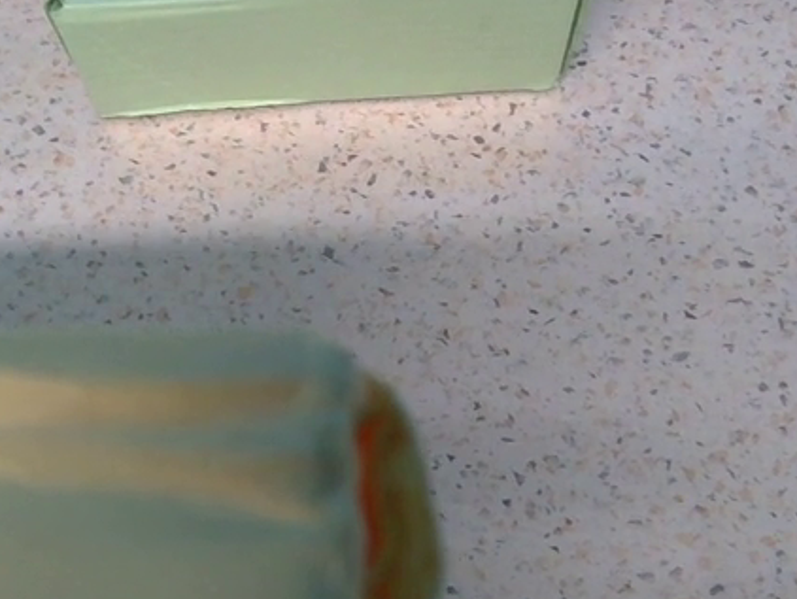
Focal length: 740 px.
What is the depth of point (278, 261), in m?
0.216
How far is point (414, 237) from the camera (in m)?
0.213
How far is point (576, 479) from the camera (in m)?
0.182
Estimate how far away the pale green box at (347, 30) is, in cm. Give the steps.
Physical size ~ 14.8 cm
Edges: (57, 30), (578, 30)
Apparent size = 578 - 57 = 521 px
Distance = focal length * physical size / apparent size = 740 * 14.8 / 521 = 21.0 cm
